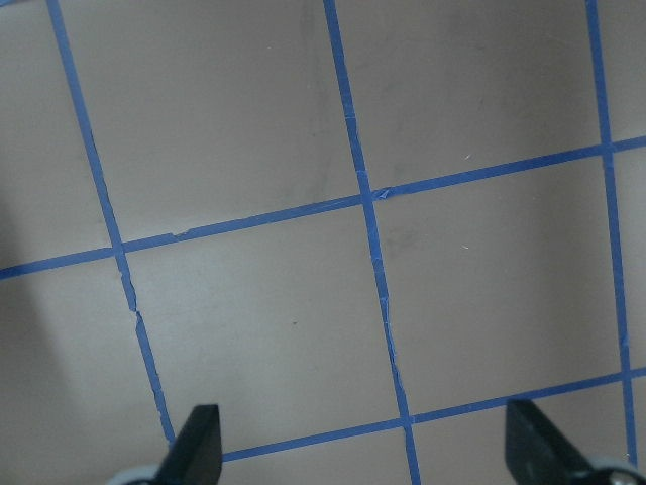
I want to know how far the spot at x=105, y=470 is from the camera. 473mm
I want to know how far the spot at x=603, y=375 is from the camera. 474mm
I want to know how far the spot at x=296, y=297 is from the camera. 452mm
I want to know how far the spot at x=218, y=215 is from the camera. 437mm
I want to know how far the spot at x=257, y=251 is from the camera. 443mm
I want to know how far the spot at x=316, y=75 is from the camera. 419mm
